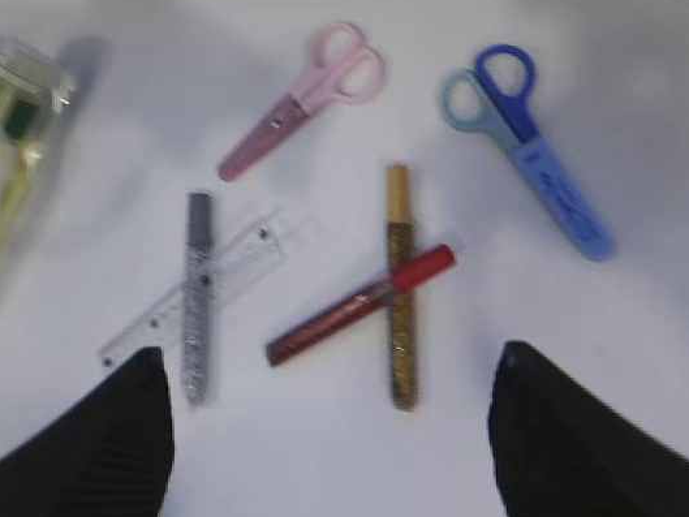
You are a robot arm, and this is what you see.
(1) To touch the blue scissors located at <506, 121> and then the gold glue pen located at <399, 229>, should the gripper travel to the right or left?
Solution: Left
(2) If the blue scissors located at <506, 121> rolls and bumps the bottle located at <11, 116>, does the bottle located at <11, 116> get pushed left or right as the camera sees it?
Solution: Left
(3) Suppose the image is mirrored so that its left and right trade places. Is the bottle located at <11, 116> then on the left or right side?
Solution: Right
(4) Which is safer from a crop that removes the bottom part of the photo, the gold glue pen located at <399, 229> or the blue scissors located at <506, 121>?
Solution: The blue scissors
(5) Scrolling through this picture from its lower end, which of the gold glue pen located at <399, 229> or the blue scissors located at <506, 121> do you come across first?
Solution: The gold glue pen
